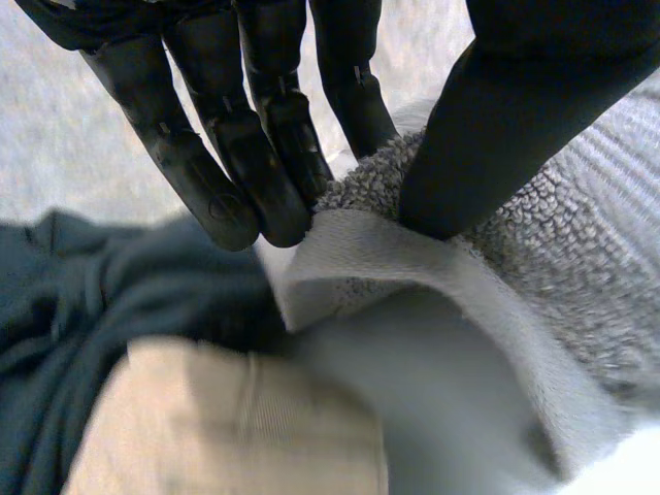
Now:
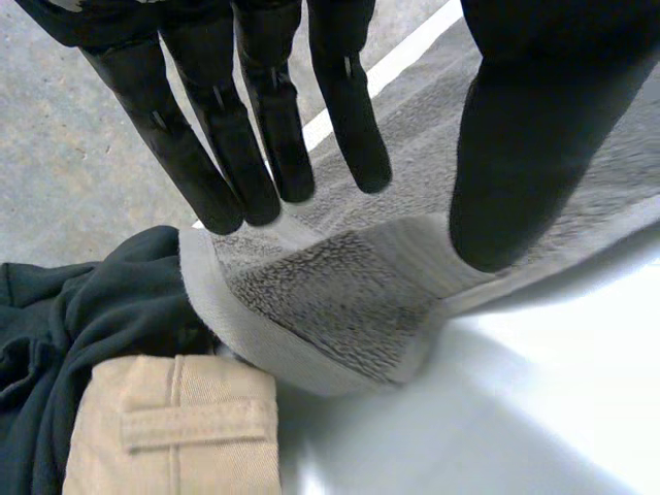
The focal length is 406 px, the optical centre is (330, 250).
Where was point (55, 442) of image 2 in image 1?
[64, 434]
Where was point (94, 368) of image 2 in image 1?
[131, 343]
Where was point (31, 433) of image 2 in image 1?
[38, 413]
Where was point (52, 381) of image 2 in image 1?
[76, 349]
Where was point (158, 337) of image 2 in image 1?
[215, 324]
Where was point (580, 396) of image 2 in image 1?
out of view
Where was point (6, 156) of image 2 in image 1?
[78, 102]
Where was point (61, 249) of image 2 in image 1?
[110, 207]
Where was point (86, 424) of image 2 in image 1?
[109, 422]
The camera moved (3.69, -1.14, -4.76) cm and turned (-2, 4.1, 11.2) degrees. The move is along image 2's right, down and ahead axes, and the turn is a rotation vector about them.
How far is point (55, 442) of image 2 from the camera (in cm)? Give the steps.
Match in image 1: (64, 434)
Lens distortion: small
Corrected for the turn = (64, 434) rotated by (2, -4.1, -11.2) degrees = (67, 478)
Shift in y = 478 - 442 = 36 px
Pixels from centre = 478 - 250 = 228 px
Depth = (focal length · move down - pixels from centre · move ahead) / shift = (406 · (-1.14) - 228 · (-4.76)) / 36 = (-462.84 - (-1085.28)) / 36 = 622.44 / 36 = 17.3 cm
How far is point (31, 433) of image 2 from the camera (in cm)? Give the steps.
Match in image 1: (38, 413)
Lens distortion: small
Corrected for the turn = (38, 413) rotated by (2, -4.1, -11.2) degrees = (35, 463)
Shift in y = 463 - 433 = 30 px
Pixels from centre = 463 - 250 = 213 px
Depth = (focal length · move down - pixels from centre · move ahead) / shift = (406 · (-1.14) - 213 · (-4.76)) / 30 = (-462.84 - (-1013.88)) / 30 = 551.04 / 30 = 18.4 cm
